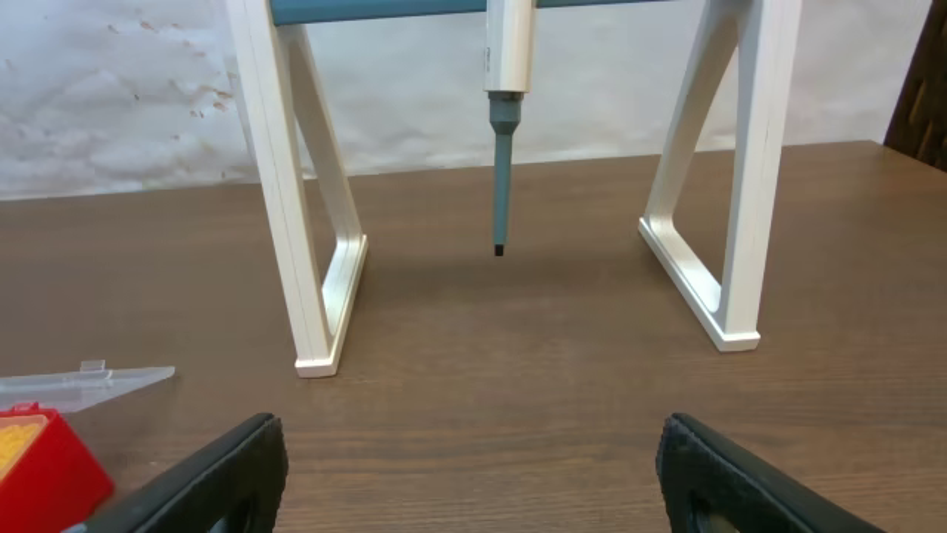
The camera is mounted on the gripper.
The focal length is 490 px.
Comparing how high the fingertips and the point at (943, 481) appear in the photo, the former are higher.
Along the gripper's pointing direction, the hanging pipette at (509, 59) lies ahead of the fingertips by 7.0 inches.
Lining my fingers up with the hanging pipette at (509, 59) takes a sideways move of 0.6 inches to the right.
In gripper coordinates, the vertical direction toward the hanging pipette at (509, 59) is up.
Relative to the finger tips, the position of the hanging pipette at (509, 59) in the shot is higher.
